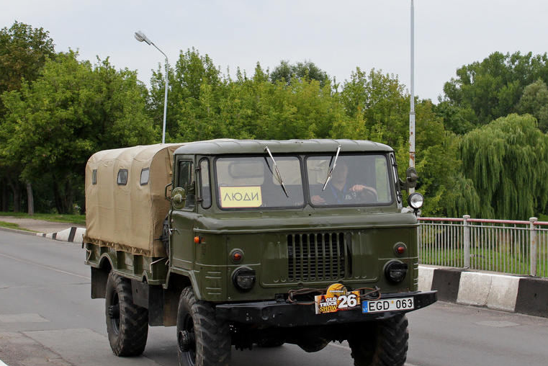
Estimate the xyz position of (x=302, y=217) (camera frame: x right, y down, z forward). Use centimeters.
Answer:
(25, 31, 731)

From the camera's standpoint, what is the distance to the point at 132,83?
179 ft

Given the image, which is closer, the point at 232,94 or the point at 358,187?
the point at 358,187

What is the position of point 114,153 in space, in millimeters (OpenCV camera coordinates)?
(-1920, -351, 9993)

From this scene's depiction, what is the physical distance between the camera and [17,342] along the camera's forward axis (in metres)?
10.2

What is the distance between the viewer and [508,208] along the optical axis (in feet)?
173

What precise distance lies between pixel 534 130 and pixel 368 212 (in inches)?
2004

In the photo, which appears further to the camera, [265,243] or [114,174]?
[114,174]

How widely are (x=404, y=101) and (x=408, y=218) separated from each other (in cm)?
5333

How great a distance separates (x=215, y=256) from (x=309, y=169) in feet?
4.17

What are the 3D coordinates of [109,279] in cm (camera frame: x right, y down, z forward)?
(-191, 112, 972)

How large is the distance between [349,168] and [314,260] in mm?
1040

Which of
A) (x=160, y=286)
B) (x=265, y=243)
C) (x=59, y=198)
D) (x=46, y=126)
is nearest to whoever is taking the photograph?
(x=265, y=243)

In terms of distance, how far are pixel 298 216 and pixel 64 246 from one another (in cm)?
2408

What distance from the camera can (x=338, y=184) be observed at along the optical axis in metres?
7.72

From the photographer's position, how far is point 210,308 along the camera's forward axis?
23.5ft

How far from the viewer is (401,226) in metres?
7.50

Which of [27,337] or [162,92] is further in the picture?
[162,92]

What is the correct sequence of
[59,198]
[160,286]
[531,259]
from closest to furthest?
[160,286] < [531,259] < [59,198]

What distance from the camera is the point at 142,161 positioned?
28.9ft

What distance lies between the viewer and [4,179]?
74635mm

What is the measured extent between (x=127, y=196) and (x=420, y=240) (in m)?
7.92

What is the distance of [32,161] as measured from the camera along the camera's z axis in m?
49.9
